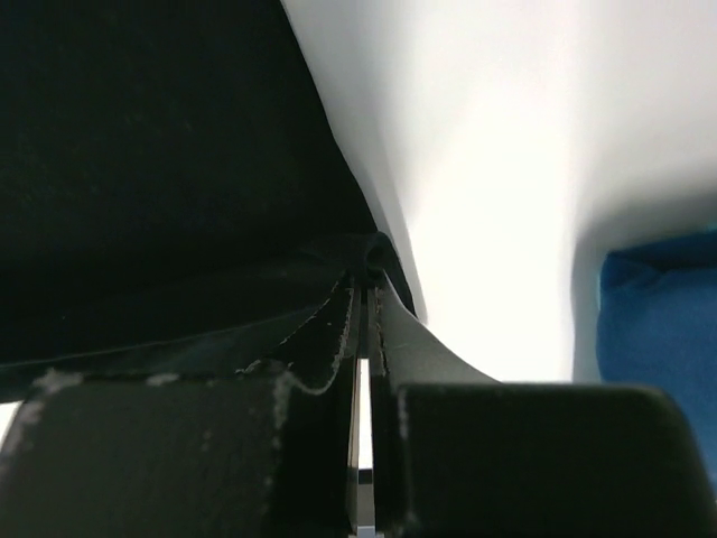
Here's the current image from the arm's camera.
Prompt: Compute the depth of the spot at pixel (497, 137) in camera coordinates.
Response: 14.0 centimetres.

Prompt: i need the depth for the spot at pixel (531, 174)
Response: 14.9 centimetres.

Prompt: The spot at pixel (627, 58): less than 18 centimetres from camera? Write 1 for yes and 0 for no.
Response: 1

Prompt: Compared with the spot at pixel (344, 220), is the spot at pixel (555, 48) closer to the camera? Write 1 for yes and 0 for no.
Response: 1

Prompt: I'd like the distance from the camera to the spot at pixel (500, 246).
Response: 17.0 centimetres.

Prompt: Not the pixel distance, the real one: how far is the spot at pixel (627, 58) from the spot at pixel (531, 174)?
Response: 4.2 centimetres.

Prompt: Find the distance between the spot at pixel (381, 189) and the camera.
Response: 15.5 centimetres.

Prompt: Could you work out the distance between the spot at pixel (555, 48) and the spot at pixel (497, 137)?
Response: 2.9 centimetres.

